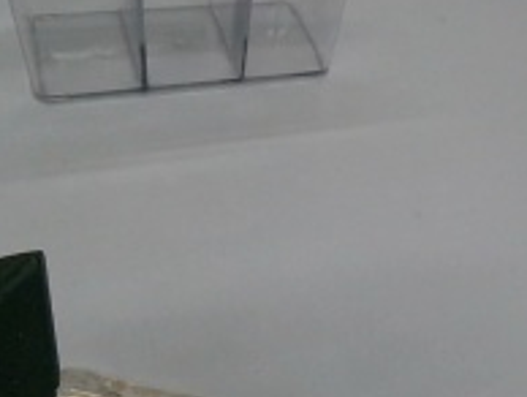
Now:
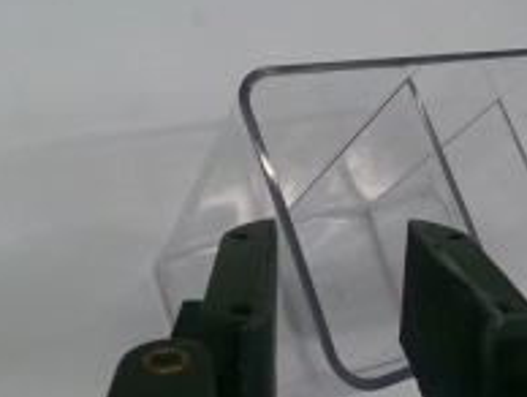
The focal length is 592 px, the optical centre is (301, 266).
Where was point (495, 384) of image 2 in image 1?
on the gripper
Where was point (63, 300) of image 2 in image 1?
out of view
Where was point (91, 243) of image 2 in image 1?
out of view
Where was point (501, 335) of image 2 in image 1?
on the gripper
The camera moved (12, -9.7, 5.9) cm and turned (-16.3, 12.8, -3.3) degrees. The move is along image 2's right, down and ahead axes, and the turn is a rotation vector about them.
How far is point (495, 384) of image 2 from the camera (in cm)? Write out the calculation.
In image 1: it moves with the camera, so can't triangulate
Depth by eye ≈ 7.9 cm
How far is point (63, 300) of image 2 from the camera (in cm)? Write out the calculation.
In image 1: out of view, so can't triangulate
Depth by eye ≈ 18.2 cm
